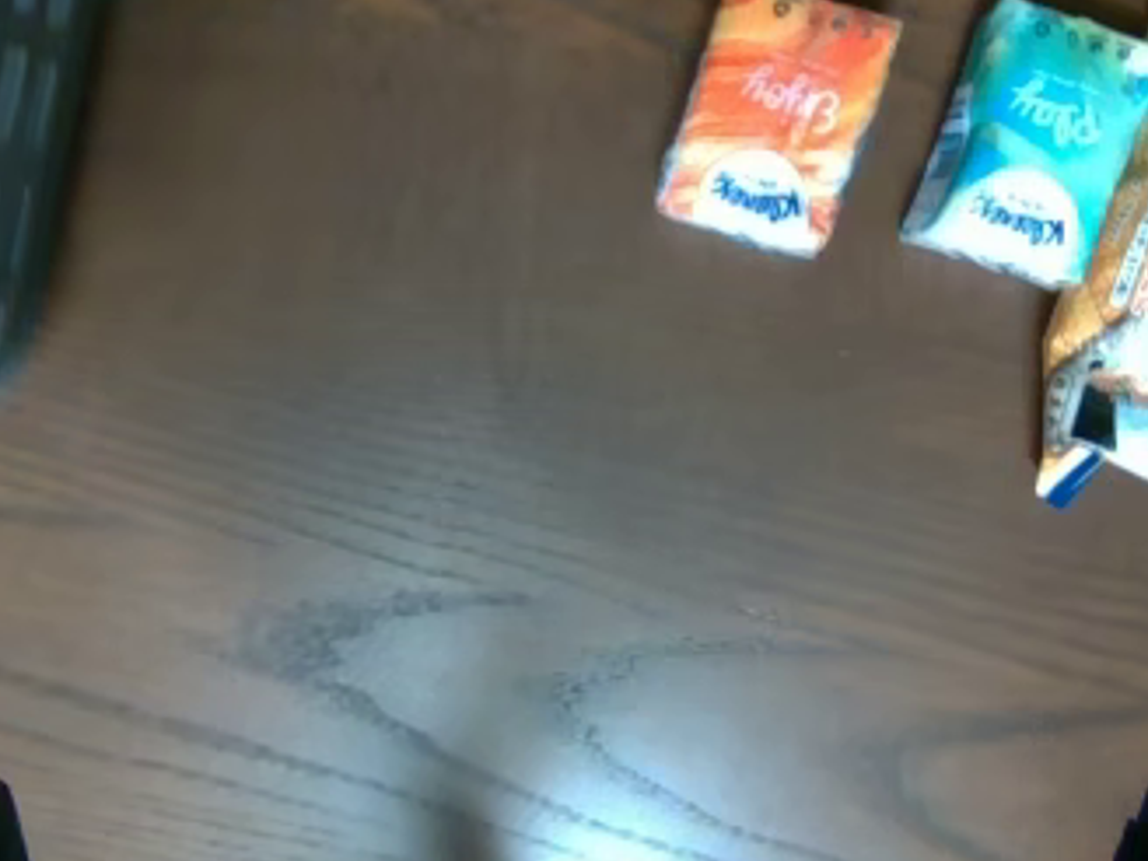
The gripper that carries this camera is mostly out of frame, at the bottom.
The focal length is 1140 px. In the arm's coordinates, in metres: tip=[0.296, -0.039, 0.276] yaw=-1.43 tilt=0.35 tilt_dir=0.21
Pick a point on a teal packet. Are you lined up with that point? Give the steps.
Teal packet: pixel (1062, 78)
Where the gripper would land: (583, 457)
Error right in the picture ≈ 0.137 m
Error up in the picture ≈ 0.116 m
Picture right, in the arm's axes = (cos(yaw), sin(yaw)) = (cos(-1.43), sin(-1.43)) = (0.140, -0.990)
Picture up, in the arm's axes = (-sin(yaw), cos(yaw)) = (0.990, 0.140)
Move = error right × picture right + error up × picture up = 0.137 × (0.140, -0.990) + 0.116 × (0.990, 0.140) = (0.134, -0.119) m
Target = tip + move = (0.296, -0.039) + (0.134, -0.119) = (0.430, -0.158) m
Distance to move = √(0.134² + (-0.119)²) = 0.179 m
Lined up (within 0.02 m)? 0.179 ≥ 0.02, so no
